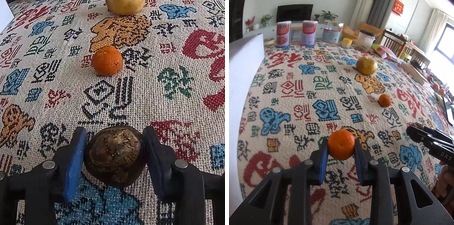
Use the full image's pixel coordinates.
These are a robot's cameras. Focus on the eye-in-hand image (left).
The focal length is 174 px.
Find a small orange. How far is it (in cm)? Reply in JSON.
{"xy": [107, 61], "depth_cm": 17.1}
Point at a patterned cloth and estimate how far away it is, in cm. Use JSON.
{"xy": [223, 67], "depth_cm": 15.7}
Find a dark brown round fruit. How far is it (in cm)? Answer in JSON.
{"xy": [114, 158], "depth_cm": 9.3}
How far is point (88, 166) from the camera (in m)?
0.099
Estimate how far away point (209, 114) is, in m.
0.131
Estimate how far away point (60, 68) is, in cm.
21.2
